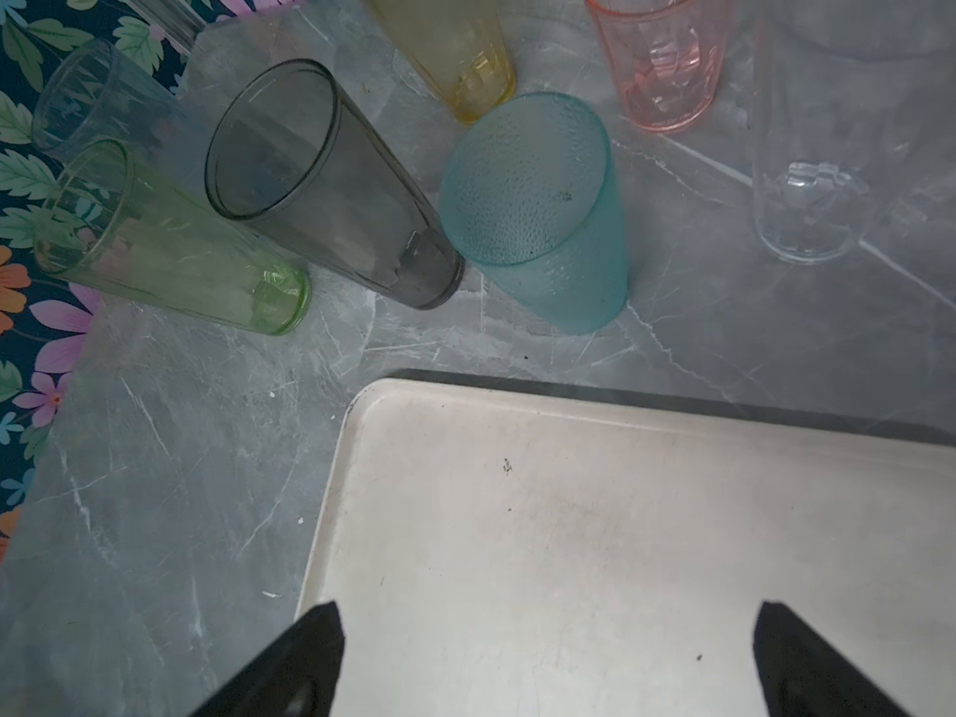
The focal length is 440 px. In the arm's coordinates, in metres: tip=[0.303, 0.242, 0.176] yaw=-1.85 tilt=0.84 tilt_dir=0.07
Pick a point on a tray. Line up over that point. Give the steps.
Tray: at (635, 540)
Where the gripper would land: (644, 564)
Error right in the image ≈ -0.005 m
Error up in the image ≈ 0.012 m
Image right, in the arm's axes = (cos(yaw), sin(yaw)) = (cos(-1.85), sin(-1.85)) = (-0.276, -0.961)
Image up, in the arm's axes = (-sin(yaw), cos(yaw)) = (0.961, -0.276)
Move = error right * image right + error up * image up = -0.005 * (-0.276, -0.961) + 0.012 * (0.961, -0.276) = (0.013, 0.001) m
Goal = tip + move = (0.303, 0.242) + (0.013, 0.001) = (0.316, 0.243) m
Length of the move = sqrt(0.013^2 + 0.001^2) = 0.013 m
Lined up before the move (within 0.02 m)? 0.013 < 0.02, so yes
